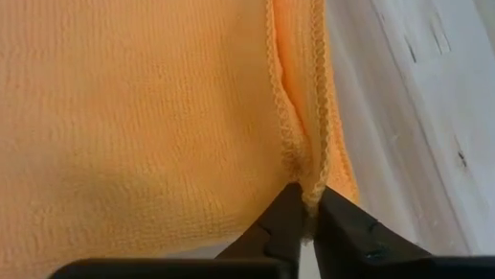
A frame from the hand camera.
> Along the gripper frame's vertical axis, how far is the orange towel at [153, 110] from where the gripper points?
up 0.022 m
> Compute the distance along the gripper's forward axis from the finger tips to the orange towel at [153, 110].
0.030 m
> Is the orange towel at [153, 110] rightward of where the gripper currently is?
no
